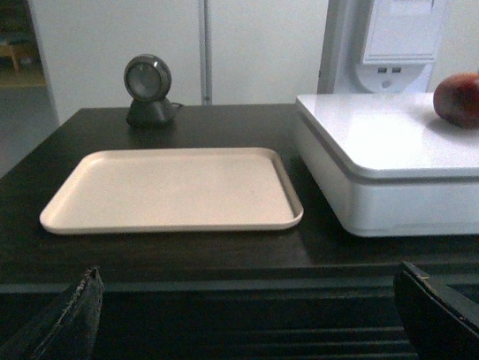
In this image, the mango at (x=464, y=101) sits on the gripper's right.
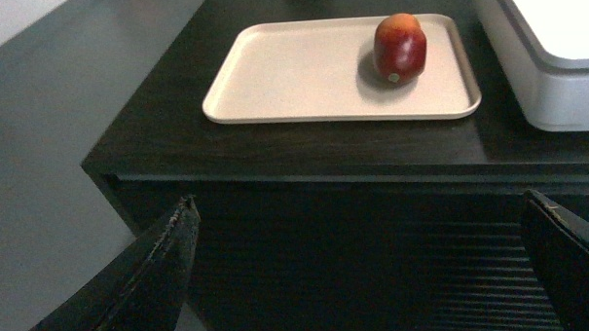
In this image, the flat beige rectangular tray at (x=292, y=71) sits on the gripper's left.
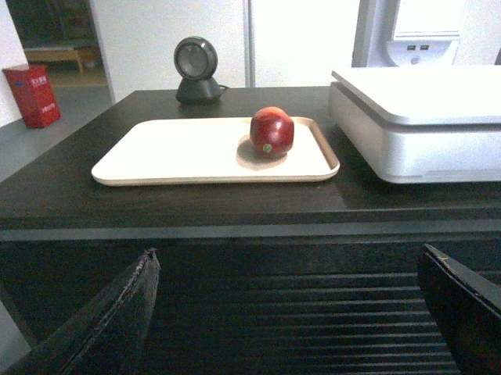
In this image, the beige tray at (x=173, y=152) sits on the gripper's left.
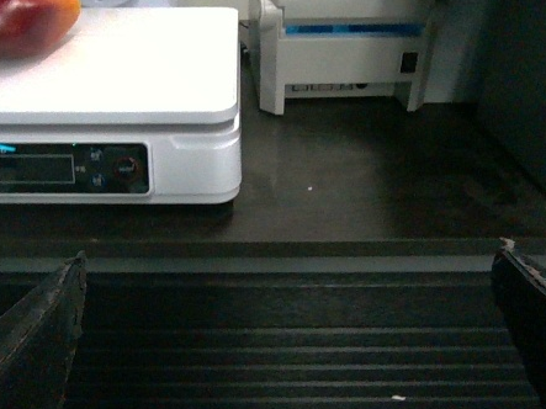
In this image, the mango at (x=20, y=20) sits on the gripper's left.
